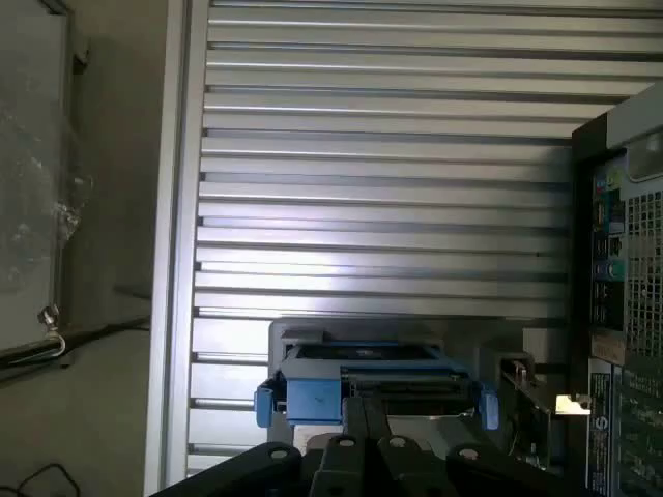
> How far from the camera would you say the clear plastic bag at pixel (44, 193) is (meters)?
1.069
